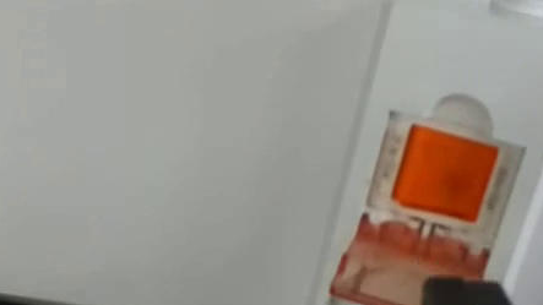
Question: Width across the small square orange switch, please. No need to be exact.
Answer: about 2 cm

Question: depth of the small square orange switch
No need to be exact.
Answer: about 22 cm

